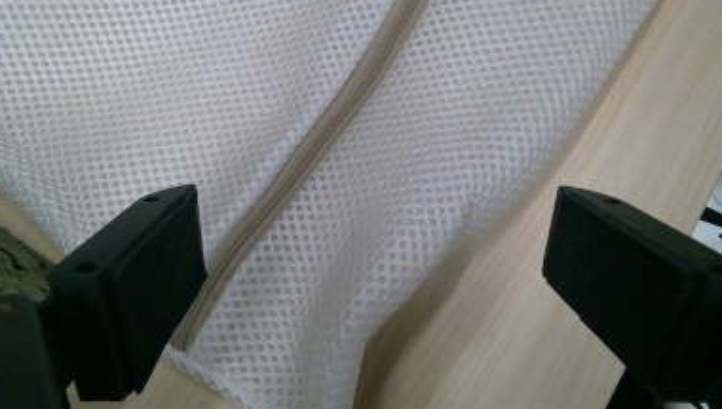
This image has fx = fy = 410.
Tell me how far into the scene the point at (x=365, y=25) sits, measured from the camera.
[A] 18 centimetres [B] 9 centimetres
A
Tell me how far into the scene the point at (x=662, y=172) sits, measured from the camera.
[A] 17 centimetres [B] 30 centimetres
A
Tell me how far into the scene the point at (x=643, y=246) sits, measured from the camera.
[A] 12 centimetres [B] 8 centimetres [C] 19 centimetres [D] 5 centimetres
B
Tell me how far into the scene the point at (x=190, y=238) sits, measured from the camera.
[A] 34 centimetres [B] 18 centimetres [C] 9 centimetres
C
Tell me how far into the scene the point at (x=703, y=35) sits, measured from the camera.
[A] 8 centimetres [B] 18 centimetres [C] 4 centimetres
B
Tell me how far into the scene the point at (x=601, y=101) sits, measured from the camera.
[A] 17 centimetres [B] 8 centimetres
A
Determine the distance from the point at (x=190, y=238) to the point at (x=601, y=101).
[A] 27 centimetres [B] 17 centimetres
B
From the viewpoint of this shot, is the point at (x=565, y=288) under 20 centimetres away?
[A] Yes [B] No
A
